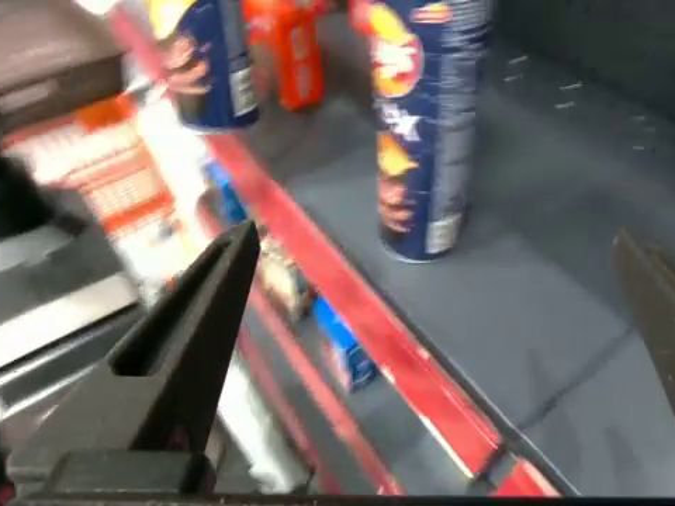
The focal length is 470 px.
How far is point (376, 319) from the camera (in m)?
0.34
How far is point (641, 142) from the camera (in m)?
0.45
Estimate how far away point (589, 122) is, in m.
0.48
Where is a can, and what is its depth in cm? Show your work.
Pixel: (197, 26)
Edge pixels: (164, 69), (247, 54)
Span in the image = sqrt((247 - 164)^2 + (69 - 54)^2) = 84 px
Physical span ≈ 6.5 cm
Distance = focal length * physical span / span in the image = 470 * 6.5 / 84 = 36.4 cm
